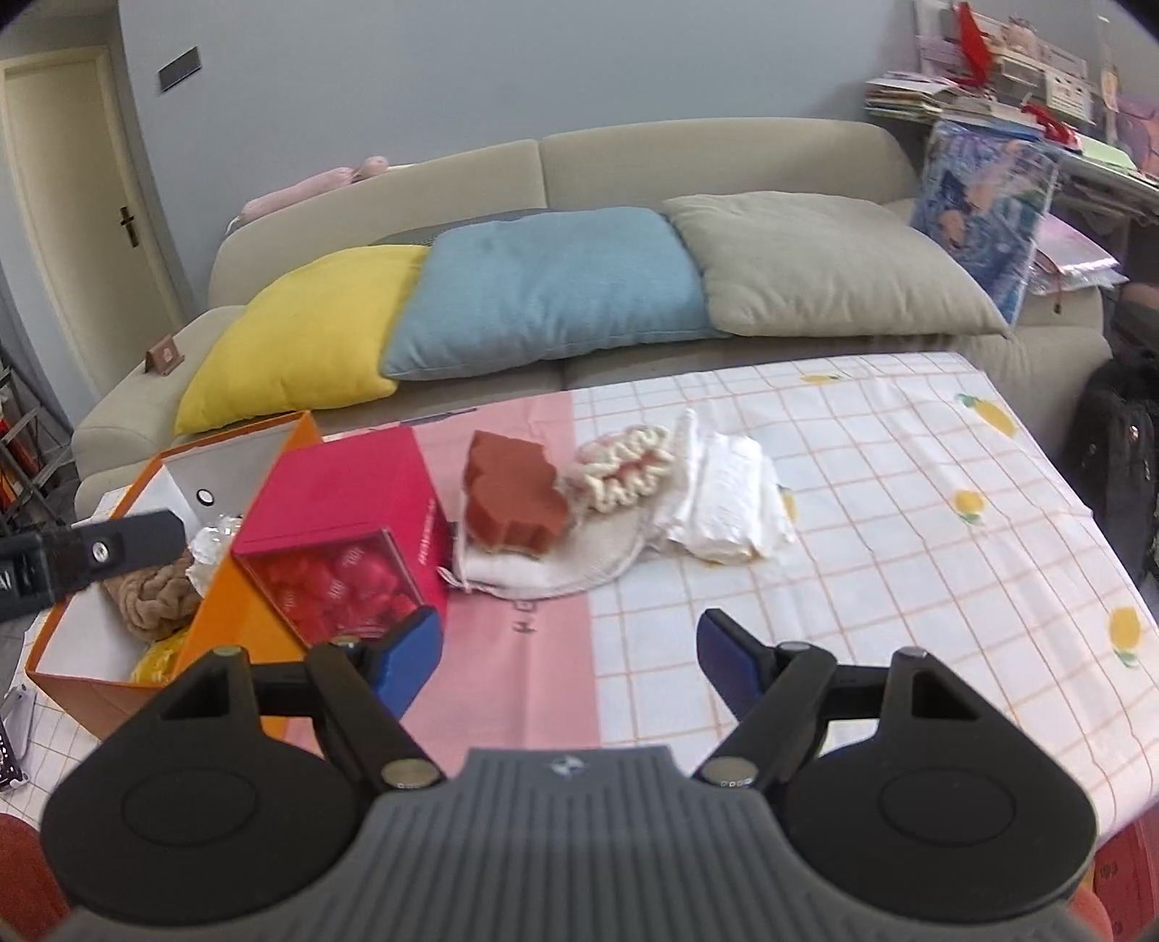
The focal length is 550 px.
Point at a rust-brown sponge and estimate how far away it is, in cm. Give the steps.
Position in the image: (516, 508)
Opposite edges: (464, 488), (566, 500)
Size in the image = √((566 - 464)² + (500 - 488)²) = 103 px
Real size ≈ 7.8 cm
Distance = focal length × real size / size in the image = 550 × 7.8 / 103 = 41.7 cm
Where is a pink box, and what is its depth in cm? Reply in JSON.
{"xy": [344, 538], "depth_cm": 30.1}
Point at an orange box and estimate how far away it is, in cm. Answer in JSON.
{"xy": [243, 456], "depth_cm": 46.8}
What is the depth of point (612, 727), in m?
0.302
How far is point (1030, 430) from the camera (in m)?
0.645
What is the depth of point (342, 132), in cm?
115.4
